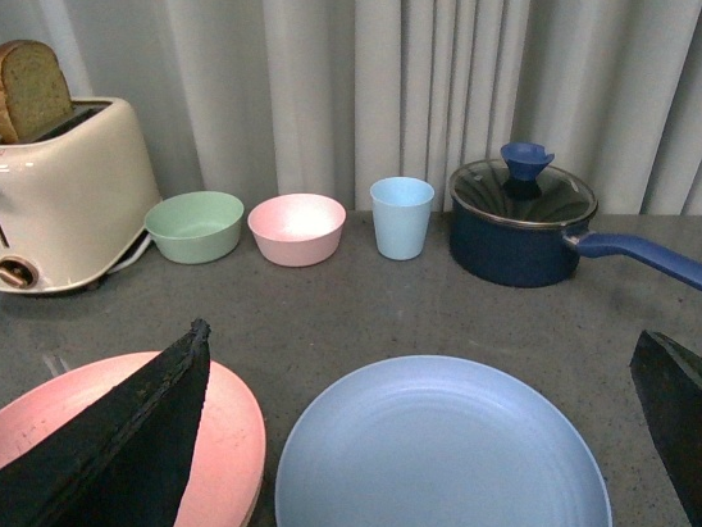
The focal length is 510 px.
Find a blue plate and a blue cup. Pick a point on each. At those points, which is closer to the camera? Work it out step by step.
Blue plate: pixel (443, 449), depth ≈ 38.6 cm
Blue cup: pixel (401, 217), depth ≈ 58.5 cm
Comparison: 38.6 < 58.5
Answer: blue plate
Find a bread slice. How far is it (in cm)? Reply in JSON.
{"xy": [23, 85], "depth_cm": 53.4}
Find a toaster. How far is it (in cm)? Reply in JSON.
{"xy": [68, 191], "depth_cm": 50.7}
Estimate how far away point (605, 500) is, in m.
0.32
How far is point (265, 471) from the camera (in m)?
0.38
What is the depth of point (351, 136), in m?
0.70
